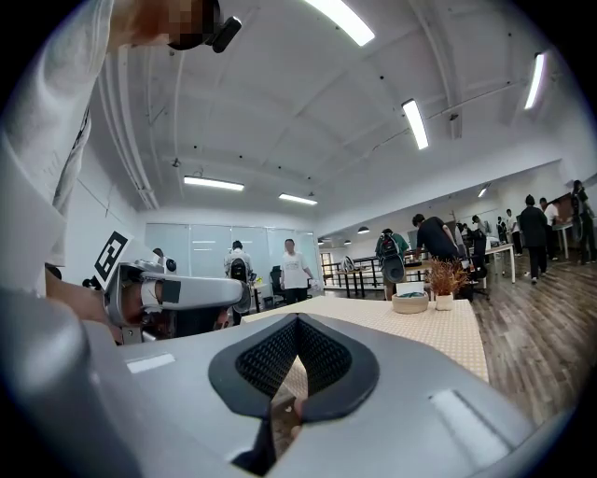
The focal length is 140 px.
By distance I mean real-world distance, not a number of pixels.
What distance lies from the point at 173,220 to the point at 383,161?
5665mm

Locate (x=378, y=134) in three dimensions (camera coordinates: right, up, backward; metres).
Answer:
(1.788, 2.395, -2.478)

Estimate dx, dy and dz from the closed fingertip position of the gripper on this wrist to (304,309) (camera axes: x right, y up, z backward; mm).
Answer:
(50, -466, -901)

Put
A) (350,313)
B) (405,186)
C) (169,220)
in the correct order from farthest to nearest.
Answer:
1. (405,186)
2. (169,220)
3. (350,313)

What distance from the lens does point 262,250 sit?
399.4 cm

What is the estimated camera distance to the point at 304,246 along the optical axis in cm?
504.3

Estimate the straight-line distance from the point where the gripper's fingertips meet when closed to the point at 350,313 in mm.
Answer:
876

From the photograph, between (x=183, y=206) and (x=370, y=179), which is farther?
(x=370, y=179)

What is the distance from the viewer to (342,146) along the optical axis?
2869mm

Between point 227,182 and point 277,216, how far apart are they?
2.195 meters

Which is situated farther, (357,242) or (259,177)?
(357,242)

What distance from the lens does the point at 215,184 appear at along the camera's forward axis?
7.811 feet

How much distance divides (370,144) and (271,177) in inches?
104.22

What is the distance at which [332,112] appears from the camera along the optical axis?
2.050m

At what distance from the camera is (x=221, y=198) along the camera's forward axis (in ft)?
11.262

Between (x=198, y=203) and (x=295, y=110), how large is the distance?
302.2cm

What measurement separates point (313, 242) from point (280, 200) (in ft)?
6.588

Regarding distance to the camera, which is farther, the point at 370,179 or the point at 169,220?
the point at 370,179

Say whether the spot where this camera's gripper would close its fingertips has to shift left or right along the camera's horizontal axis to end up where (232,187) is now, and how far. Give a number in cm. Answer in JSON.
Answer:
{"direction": "left", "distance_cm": 134.1}

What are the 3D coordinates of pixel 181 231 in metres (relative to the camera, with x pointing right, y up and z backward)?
(-2.744, 0.237, -2.730)

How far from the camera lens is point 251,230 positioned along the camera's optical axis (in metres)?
3.883

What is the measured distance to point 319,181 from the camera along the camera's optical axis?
4384mm

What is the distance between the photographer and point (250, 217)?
3933 mm

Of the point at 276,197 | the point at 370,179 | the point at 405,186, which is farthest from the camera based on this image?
the point at 276,197

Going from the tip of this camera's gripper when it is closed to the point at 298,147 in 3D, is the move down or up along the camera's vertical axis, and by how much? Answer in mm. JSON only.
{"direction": "up", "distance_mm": 2212}

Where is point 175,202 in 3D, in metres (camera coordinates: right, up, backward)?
(-2.946, 0.937, -2.677)

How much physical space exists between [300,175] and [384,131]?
247.5 centimetres
